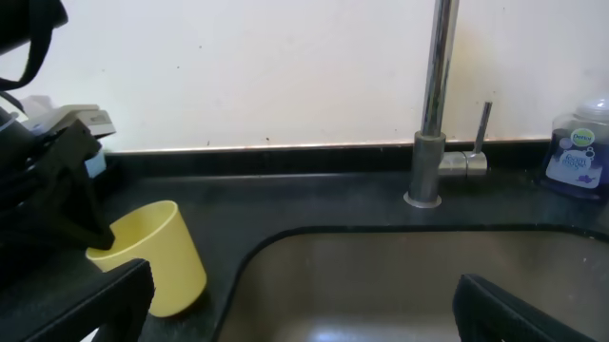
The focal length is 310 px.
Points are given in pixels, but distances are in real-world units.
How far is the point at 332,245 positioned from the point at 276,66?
0.270 metres

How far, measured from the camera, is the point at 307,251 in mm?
367

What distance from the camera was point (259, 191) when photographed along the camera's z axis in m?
0.469

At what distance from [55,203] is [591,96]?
64.7cm

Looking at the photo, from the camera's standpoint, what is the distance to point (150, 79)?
0.480 m

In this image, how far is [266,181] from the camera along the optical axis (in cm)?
49.2

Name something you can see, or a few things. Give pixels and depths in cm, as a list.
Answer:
- soap bottle (576, 151): 39.0 cm
- yellow cup (156, 258): 24.0 cm

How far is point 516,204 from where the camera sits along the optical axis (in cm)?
39.4

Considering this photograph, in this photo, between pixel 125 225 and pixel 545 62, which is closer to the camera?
pixel 125 225

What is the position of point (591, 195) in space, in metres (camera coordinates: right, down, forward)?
(0.369, 0.027, 0.395)

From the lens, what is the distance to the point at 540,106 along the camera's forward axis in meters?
0.460

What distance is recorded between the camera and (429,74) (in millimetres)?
358

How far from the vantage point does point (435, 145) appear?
0.372 meters

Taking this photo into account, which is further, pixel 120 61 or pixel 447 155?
pixel 120 61

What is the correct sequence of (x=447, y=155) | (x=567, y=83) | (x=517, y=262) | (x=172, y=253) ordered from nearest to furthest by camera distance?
(x=172, y=253)
(x=517, y=262)
(x=447, y=155)
(x=567, y=83)

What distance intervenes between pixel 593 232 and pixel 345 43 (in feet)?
1.228

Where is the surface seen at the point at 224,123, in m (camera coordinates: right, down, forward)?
(-0.127, -0.081, 0.503)

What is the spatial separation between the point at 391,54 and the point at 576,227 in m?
0.309
